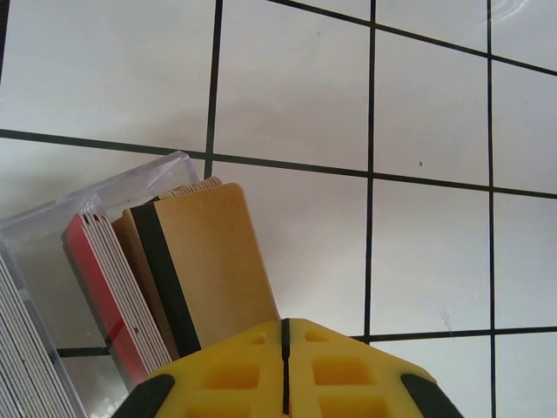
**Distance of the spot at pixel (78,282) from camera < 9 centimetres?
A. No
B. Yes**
A

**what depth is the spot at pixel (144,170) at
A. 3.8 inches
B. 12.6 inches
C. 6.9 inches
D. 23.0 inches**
C

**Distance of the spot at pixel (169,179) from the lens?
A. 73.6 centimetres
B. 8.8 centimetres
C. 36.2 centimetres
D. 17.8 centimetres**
D

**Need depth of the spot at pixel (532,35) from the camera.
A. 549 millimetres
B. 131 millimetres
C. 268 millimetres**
C

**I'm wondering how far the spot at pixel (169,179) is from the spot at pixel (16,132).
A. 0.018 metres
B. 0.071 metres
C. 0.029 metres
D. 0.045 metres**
B

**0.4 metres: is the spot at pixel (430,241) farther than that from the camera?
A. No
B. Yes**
A

